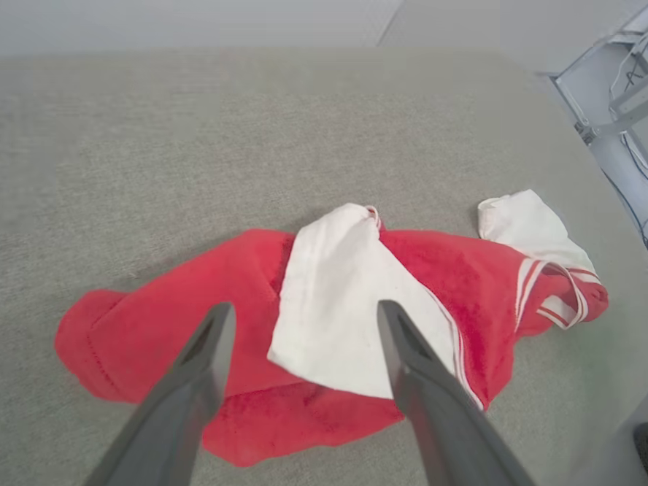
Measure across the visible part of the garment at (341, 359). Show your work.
Actual span ~ 13.1 cm
Opposite edges: (307, 224), (361, 438)
Span in pixels = sqrt((361 - 307)**2 + (438 - 224)**2) = 221 px
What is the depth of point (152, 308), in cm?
17.1
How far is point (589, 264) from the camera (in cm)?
36.2
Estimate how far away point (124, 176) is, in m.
0.241
